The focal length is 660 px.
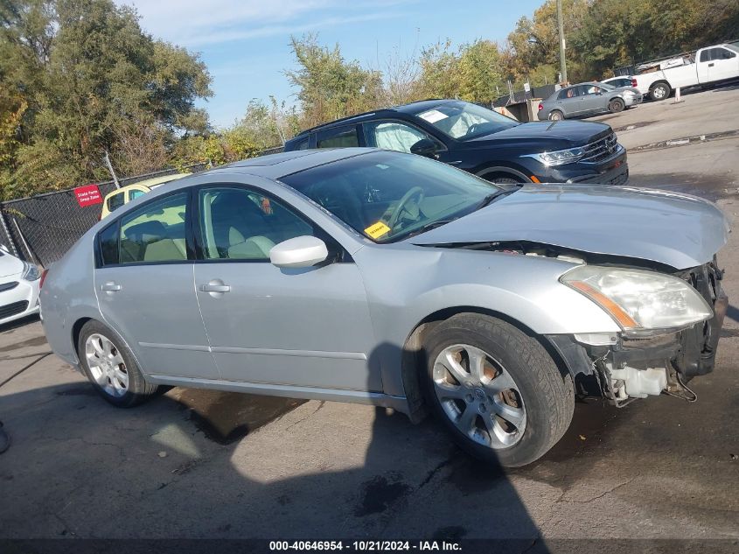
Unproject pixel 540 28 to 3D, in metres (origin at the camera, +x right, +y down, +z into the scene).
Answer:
(17.20, -25.05, 66.38)

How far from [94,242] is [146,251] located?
66cm

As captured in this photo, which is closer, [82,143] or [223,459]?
[223,459]

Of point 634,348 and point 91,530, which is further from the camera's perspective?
point 91,530

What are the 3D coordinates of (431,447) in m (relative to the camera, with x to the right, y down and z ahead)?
(0.35, 0.96, 3.71)

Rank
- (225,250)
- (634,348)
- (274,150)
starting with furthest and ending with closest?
(274,150) > (225,250) > (634,348)

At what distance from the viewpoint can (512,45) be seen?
234 feet

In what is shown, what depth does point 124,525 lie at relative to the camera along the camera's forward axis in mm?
3547

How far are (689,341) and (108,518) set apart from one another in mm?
3174

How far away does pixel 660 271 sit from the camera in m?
3.07

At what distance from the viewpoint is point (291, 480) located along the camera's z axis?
368 cm

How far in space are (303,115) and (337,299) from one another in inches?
794

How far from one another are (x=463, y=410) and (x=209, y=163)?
16179 millimetres

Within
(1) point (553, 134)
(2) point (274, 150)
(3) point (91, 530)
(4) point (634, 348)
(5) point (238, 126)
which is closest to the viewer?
(4) point (634, 348)

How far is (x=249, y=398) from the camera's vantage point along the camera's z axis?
500 centimetres

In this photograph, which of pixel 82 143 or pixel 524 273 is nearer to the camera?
pixel 524 273

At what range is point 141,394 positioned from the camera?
16.6ft

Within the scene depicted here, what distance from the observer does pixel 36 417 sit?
5.38 meters

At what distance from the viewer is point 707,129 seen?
47.1 feet

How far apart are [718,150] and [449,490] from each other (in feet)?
34.2

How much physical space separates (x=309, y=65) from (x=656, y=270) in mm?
22338

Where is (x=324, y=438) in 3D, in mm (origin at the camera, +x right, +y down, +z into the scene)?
(-283, 1006, 4094)

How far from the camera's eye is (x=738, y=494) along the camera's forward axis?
9.18ft
